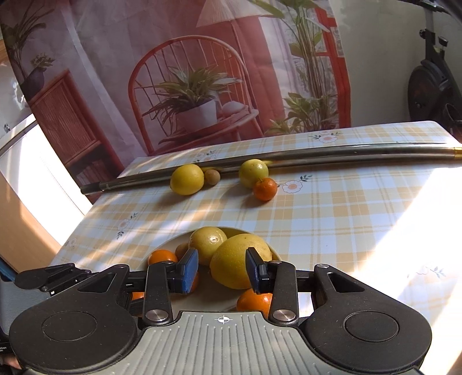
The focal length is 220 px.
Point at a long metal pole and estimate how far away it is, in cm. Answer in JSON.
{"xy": [385, 151], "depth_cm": 26.6}
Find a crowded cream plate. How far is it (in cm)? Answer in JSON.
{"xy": [210, 296], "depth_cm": 22.0}
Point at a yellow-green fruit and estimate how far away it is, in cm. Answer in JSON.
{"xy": [228, 271], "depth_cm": 19.4}
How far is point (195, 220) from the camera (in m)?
0.335
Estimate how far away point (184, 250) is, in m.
0.254
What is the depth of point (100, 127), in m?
0.609
